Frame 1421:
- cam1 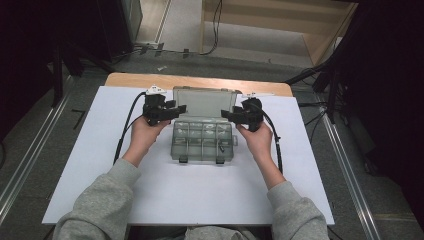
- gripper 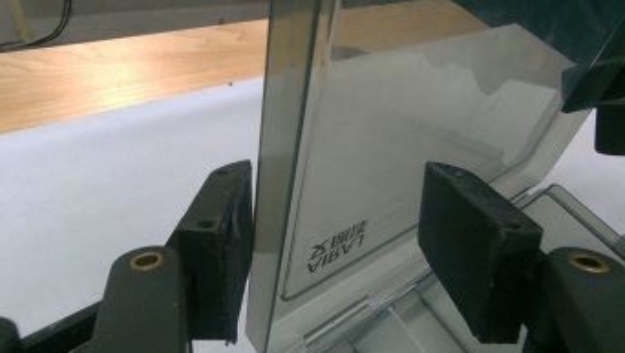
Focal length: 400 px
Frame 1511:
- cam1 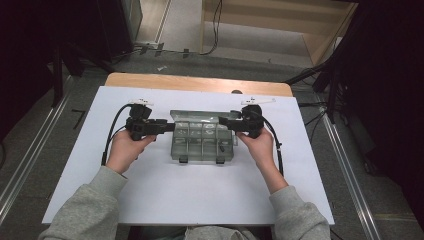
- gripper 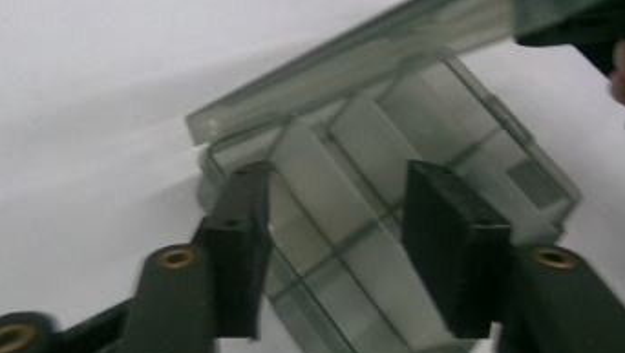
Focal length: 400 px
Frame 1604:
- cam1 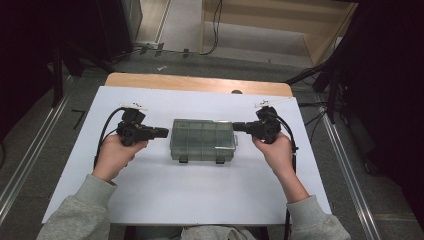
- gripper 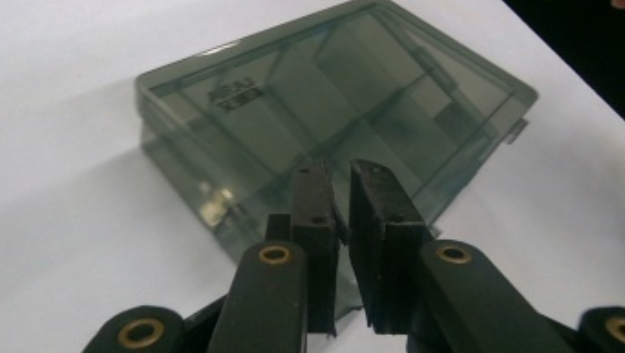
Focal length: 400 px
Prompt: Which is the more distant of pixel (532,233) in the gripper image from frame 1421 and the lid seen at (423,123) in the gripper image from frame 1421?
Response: The lid seen at (423,123) in the gripper image from frame 1421

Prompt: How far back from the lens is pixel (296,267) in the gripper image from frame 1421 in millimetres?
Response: Roughly 109mm

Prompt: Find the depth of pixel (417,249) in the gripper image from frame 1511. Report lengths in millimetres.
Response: Roughly 100mm

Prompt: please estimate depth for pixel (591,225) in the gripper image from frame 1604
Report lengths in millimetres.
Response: Roughly 353mm

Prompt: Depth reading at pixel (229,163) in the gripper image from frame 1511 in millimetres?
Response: Roughly 165mm

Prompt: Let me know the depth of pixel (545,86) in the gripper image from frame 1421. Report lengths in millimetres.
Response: Roughly 191mm

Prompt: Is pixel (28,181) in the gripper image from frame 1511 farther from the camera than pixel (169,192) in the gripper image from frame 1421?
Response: No

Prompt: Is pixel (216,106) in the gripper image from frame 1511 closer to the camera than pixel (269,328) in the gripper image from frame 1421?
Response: No

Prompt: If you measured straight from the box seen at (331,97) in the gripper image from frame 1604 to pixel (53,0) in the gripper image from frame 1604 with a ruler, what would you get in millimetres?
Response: Roughly 170mm

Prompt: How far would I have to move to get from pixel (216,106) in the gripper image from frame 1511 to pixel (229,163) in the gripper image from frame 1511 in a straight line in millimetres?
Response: Roughly 52mm

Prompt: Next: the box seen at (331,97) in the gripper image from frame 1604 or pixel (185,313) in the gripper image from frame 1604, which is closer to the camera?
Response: Pixel (185,313) in the gripper image from frame 1604

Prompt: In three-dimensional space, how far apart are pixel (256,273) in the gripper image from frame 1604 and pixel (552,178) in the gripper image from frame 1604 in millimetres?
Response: Roughly 371mm

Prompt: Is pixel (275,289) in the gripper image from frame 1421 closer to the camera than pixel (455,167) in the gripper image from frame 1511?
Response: Yes

